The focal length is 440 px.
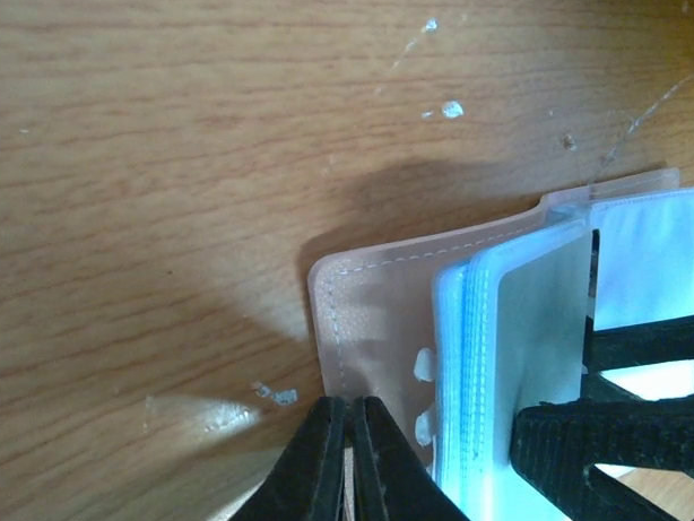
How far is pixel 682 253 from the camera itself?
14.9 cm

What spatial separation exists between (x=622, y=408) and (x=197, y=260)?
0.084 metres

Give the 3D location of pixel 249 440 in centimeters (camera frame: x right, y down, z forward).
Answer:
(-2.0, 3.6, 8.7)

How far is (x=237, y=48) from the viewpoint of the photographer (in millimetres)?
72

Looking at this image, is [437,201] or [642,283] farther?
[642,283]

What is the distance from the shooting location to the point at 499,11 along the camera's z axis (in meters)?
0.103

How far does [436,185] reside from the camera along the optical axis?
102 mm

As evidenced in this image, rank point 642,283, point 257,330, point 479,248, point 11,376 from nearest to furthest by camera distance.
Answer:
point 11,376 < point 257,330 < point 479,248 < point 642,283

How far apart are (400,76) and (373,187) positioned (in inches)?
0.92

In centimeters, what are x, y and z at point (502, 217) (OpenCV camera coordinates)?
(4.1, -1.1, 11.7)

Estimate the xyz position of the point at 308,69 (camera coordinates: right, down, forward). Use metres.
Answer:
(-0.007, -0.034, 0.080)

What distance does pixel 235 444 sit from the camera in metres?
0.086

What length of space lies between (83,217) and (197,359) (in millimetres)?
30

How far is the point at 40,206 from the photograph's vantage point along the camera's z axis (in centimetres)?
6.1

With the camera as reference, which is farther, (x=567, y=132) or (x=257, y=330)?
(x=567, y=132)

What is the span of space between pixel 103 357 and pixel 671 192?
0.162 m

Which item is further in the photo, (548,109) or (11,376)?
(548,109)

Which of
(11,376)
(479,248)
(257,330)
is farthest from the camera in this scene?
(479,248)

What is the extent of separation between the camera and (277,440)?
91 mm

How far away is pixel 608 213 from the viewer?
126 mm

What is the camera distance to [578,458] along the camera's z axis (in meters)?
0.089

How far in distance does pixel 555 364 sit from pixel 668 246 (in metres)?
0.067
